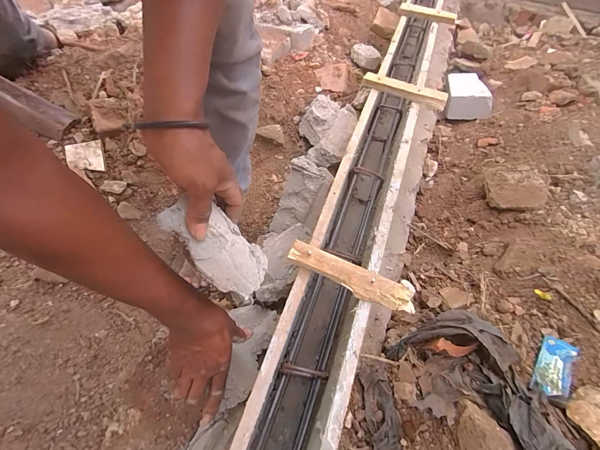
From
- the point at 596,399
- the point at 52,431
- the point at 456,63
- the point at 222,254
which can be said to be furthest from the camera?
the point at 456,63

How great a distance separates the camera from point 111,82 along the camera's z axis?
66.3cm

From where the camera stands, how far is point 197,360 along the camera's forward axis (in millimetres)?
384

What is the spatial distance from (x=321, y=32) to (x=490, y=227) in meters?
0.859

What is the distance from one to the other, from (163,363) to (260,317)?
176 millimetres

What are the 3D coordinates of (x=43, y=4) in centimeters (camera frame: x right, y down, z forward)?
(-90.3, -77.8, 105.4)

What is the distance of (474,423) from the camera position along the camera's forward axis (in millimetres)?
404

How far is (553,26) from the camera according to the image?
3.914 ft

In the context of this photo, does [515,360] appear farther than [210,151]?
Yes

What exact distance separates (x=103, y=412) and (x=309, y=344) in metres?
0.365

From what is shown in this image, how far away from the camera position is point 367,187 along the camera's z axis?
0.710 metres

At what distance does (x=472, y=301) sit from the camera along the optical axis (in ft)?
1.784

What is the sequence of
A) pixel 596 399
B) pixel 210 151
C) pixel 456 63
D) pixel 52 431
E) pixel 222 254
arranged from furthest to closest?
pixel 456 63 → pixel 52 431 → pixel 596 399 → pixel 222 254 → pixel 210 151

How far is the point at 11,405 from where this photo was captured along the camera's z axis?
1.502 ft

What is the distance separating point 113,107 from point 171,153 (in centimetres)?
51.4

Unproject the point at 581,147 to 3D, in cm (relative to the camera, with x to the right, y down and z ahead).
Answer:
(61.3, -17.0, 65.2)

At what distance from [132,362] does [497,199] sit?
31.25 inches

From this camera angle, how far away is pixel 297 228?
2.004ft

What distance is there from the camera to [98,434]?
493 mm

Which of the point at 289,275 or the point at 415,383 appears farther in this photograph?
the point at 289,275

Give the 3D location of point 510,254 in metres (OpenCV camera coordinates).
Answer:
(0.404, 0.056, 0.575)

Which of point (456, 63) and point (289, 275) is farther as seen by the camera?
point (456, 63)
